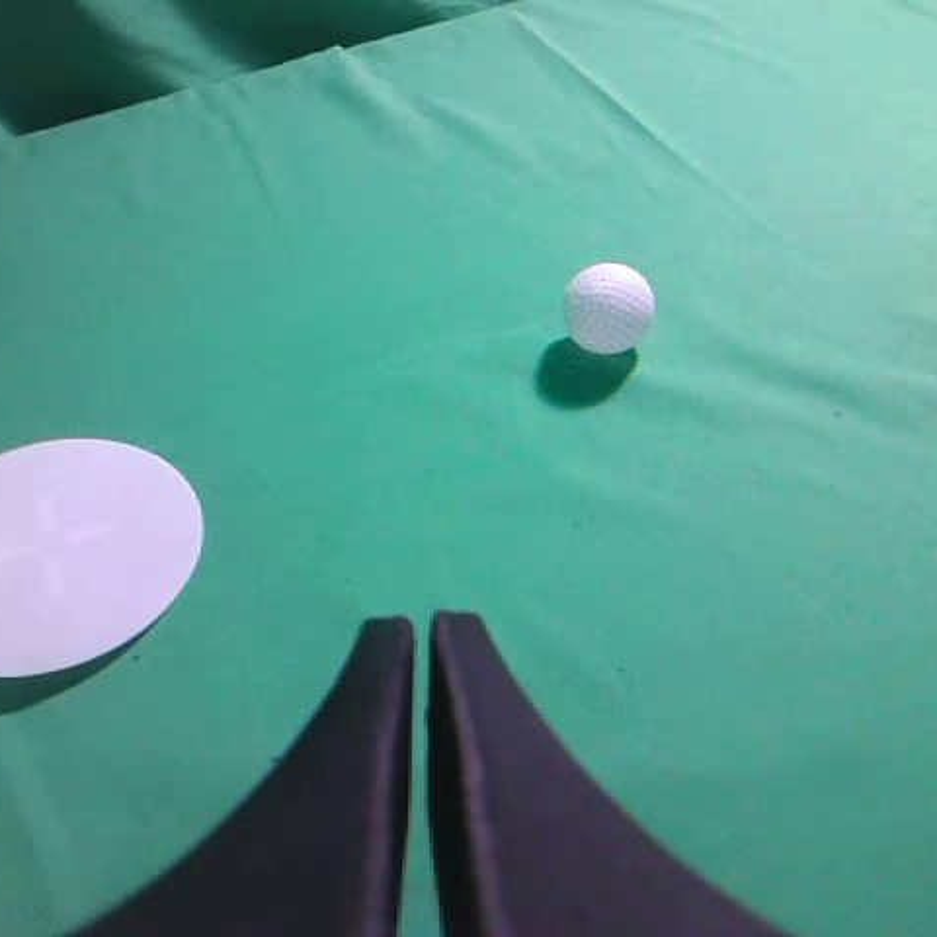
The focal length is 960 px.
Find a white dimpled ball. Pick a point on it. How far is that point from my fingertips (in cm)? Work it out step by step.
Where the fingertips would meet: pixel (426, 689), depth ≈ 12.0 cm
White dimpled ball: pixel (610, 301), depth ≈ 40.4 cm
Ahead = object depth - fingertip depth = 40.4 - 12.0 = 28.4 cm
Right of the fingertips ≈ 8.3 cm
Down from the fingertips ≈ -8.9 cm
Total distance = √(ahead² + right² + down²) = √(28.4² + 8.3² + (-8.9)²) = 30.9 cm
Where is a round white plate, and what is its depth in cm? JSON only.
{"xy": [59, 545], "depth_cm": 38.2}
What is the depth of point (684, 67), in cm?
61.8
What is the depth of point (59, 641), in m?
0.350
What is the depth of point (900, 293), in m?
0.437
